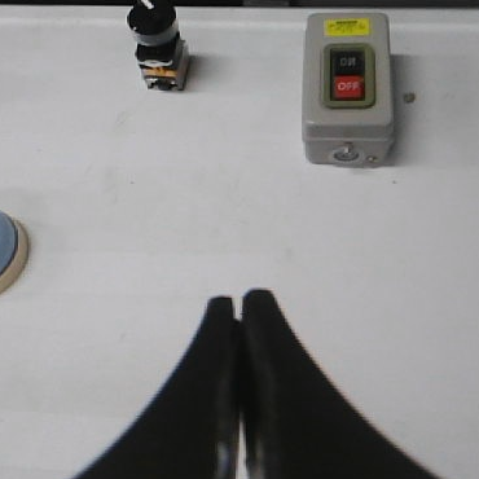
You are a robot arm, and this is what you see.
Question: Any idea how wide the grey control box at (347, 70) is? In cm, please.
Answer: The grey control box at (347, 70): about 5.6 cm.

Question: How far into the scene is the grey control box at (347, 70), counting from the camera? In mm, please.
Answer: Depth: 418 mm.

